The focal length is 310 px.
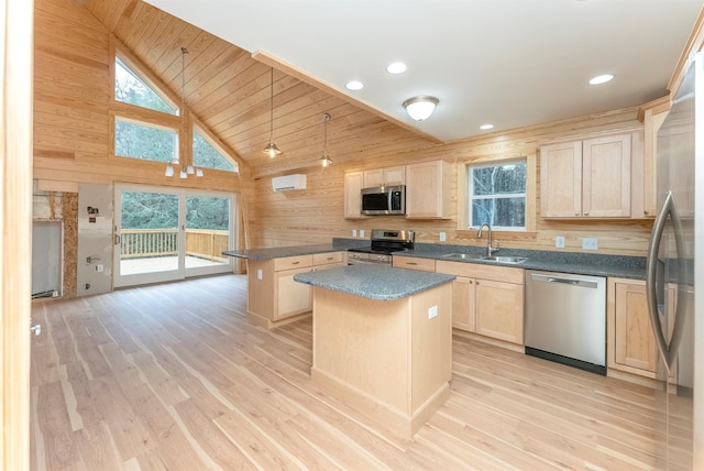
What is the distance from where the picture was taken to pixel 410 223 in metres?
4.70

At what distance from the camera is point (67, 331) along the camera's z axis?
3613mm

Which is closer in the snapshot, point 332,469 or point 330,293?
point 332,469

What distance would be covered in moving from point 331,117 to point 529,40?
325cm

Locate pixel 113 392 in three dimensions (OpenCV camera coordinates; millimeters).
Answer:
(-1826, 1202, 2367)

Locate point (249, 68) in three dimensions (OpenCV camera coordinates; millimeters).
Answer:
(-1563, -2533, 4691)

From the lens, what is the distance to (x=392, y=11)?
1730 millimetres

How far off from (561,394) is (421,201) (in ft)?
8.49

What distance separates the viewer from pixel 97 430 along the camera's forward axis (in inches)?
76.6

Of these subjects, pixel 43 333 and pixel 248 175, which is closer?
pixel 43 333

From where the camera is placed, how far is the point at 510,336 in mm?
3158

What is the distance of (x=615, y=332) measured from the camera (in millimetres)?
2604

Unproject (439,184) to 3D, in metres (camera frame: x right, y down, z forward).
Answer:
(1.15, -0.67, 4.05)

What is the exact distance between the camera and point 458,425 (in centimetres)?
204

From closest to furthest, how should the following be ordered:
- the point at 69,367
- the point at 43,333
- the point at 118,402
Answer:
the point at 118,402, the point at 69,367, the point at 43,333

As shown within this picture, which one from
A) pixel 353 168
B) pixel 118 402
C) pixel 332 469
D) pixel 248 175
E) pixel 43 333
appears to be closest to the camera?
pixel 332 469

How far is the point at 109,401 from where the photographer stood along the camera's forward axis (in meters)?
2.25

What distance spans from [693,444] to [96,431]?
296 centimetres

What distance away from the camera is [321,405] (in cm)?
222

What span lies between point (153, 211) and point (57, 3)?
11.6 feet

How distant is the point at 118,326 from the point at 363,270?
3.32m

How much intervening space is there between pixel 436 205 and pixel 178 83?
5.39 m

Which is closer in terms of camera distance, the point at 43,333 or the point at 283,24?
the point at 283,24
